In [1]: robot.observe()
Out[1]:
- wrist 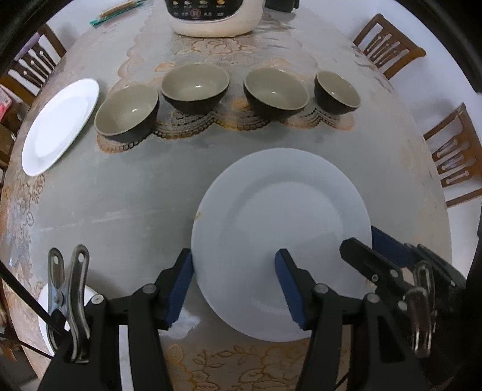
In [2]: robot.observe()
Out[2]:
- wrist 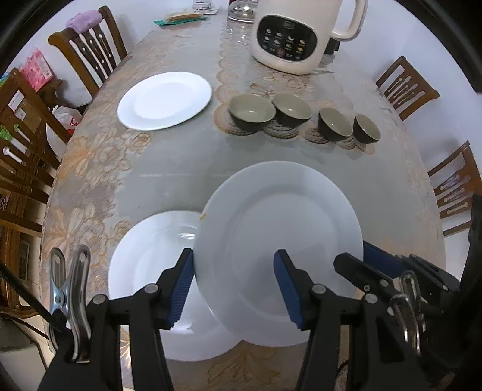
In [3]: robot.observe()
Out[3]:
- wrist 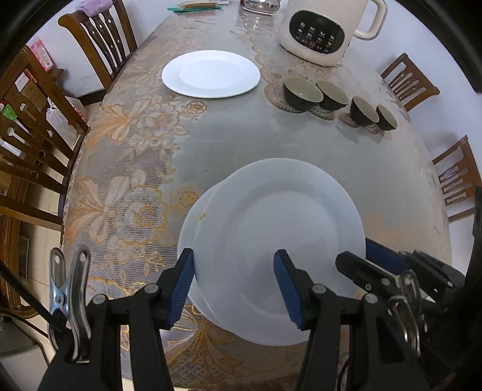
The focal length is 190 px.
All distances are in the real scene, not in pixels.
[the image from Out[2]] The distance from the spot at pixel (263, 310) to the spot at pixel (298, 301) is 6 centimeters.
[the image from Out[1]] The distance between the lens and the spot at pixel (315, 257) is 13 centimeters.
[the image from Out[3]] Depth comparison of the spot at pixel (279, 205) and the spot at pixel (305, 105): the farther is the spot at pixel (305, 105).
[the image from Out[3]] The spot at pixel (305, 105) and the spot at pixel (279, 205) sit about 16 centimeters from each other.
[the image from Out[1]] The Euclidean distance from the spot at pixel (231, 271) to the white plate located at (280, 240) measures 4 centimeters.
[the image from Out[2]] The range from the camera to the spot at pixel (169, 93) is 24 centimeters.
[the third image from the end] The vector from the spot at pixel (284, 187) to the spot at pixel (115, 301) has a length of 13 centimeters.
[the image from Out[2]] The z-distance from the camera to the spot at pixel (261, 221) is 14 centimeters.
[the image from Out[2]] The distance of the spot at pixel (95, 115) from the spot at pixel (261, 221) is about 32 centimeters.
